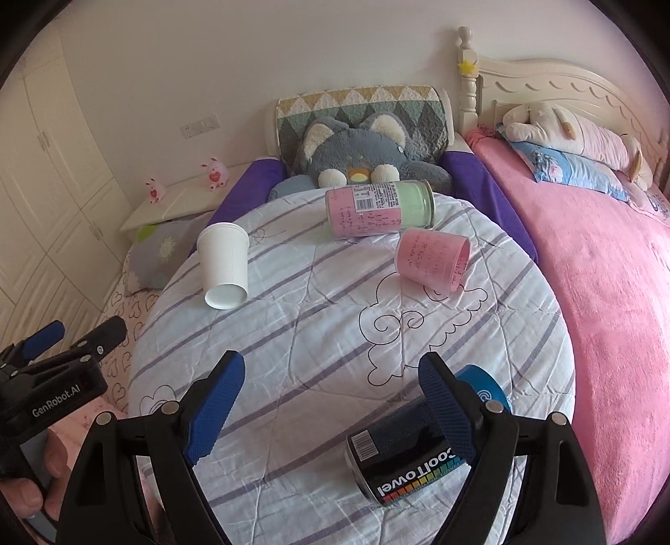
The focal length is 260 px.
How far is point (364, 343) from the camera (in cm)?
24.8
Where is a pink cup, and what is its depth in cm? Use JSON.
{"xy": [431, 258], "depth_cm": 23.8}
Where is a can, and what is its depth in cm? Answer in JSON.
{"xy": [359, 208], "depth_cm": 29.8}
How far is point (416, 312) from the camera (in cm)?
25.7
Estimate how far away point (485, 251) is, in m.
0.289
